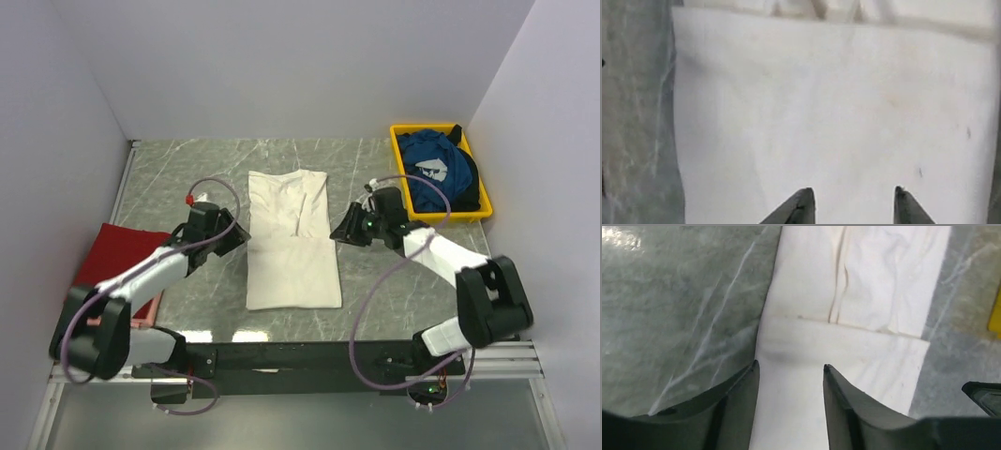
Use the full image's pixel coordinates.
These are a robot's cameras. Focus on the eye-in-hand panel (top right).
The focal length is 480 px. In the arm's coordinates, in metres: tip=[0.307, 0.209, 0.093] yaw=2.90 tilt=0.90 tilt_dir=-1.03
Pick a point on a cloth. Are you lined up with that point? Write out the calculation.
Cloth: pixel (836, 95)
Where the gripper would land, going straight down: (970, 150)
Gap right in the picture ≈ -0.075 m
Gap up in the picture ≈ 0.015 m
Picture right, in the arm's axes = (cos(yaw), sin(yaw)) = (cos(2.90), sin(2.90)) = (-0.971, 0.239)
Picture up, in the arm's axes = (-sin(yaw), cos(yaw)) = (-0.239, -0.971)
Move = gap right * picture right + gap up * picture up = -0.075 * (-0.971, 0.239) + 0.015 * (-0.239, -0.971) = (0.069, -0.032) m
Goal = tip + move = (0.307, 0.209) + (0.069, -0.032) = (0.376, 0.177) m
Distance to move = sqrt(0.069^2 + (-0.032)^2) = 0.076 m
Lined up (within 0.02 m)? 0.076 >= 0.02, so no
